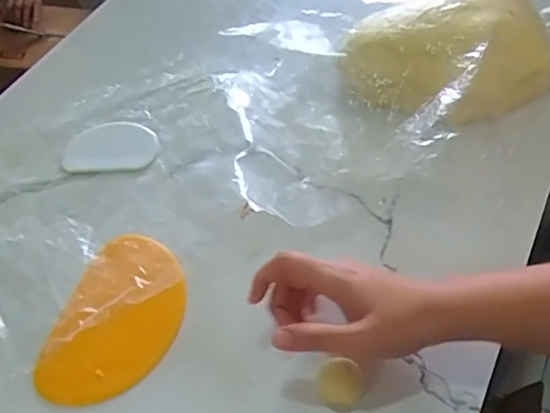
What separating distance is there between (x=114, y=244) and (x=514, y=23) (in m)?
0.441

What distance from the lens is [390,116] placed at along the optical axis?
1.807ft

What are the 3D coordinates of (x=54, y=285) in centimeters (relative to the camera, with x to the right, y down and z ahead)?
(-18.9, 6.8, 50.4)

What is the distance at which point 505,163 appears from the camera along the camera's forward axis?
20.67 inches

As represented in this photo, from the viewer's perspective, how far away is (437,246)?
1.685ft

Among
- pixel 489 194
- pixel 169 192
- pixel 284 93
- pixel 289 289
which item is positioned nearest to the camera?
pixel 289 289

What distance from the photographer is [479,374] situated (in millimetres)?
420

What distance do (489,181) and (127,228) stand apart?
32.4cm

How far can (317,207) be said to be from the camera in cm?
53.1

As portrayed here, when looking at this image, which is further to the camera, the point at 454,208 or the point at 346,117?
the point at 346,117

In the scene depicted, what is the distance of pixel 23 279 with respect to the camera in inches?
20.24

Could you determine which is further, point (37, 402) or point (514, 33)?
point (514, 33)

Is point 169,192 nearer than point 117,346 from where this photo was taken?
No

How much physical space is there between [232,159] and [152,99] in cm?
16.5

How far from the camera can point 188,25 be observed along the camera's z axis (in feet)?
2.338

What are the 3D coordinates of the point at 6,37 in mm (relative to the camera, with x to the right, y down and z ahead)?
(-518, -326, 1130)

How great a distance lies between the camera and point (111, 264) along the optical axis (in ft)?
1.668

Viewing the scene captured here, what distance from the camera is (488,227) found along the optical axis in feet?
1.634

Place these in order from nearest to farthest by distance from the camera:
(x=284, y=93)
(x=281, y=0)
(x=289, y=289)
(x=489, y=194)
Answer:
(x=289, y=289) < (x=489, y=194) < (x=284, y=93) < (x=281, y=0)

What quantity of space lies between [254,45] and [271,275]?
32.3 centimetres

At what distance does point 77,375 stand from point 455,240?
329 mm

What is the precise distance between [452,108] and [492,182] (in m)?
0.074

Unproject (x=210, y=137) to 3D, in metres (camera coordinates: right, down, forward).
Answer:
(-0.064, -0.069, 0.583)
